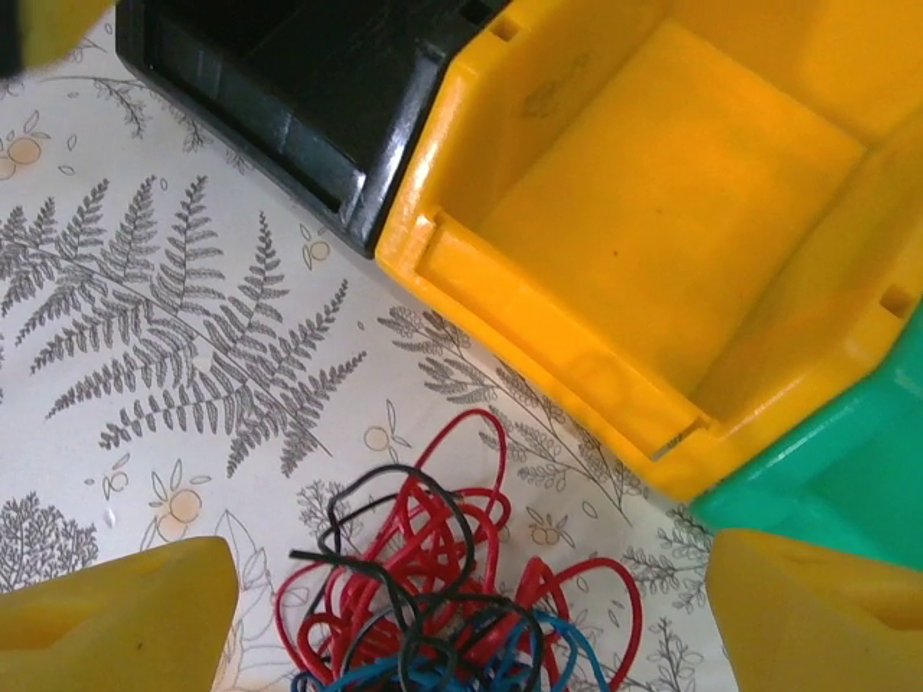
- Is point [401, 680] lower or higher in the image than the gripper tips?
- lower
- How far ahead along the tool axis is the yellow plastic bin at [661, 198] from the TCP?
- around 14.8 cm
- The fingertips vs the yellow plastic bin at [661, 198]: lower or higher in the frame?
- lower
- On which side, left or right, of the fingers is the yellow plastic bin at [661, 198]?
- right
